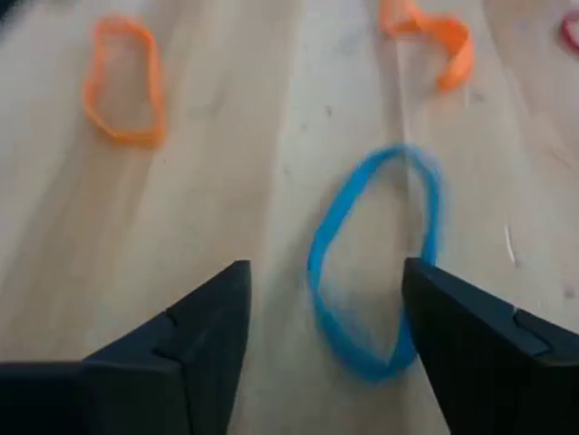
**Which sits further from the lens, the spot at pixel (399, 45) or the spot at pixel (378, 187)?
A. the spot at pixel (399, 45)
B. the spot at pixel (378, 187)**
A. the spot at pixel (399, 45)

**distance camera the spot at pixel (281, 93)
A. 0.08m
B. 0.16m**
B. 0.16m

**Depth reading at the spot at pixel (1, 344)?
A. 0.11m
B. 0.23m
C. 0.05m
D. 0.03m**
A. 0.11m

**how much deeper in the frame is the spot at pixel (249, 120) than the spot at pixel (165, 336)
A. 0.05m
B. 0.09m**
B. 0.09m

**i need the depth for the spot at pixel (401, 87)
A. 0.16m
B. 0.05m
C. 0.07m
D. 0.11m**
A. 0.16m

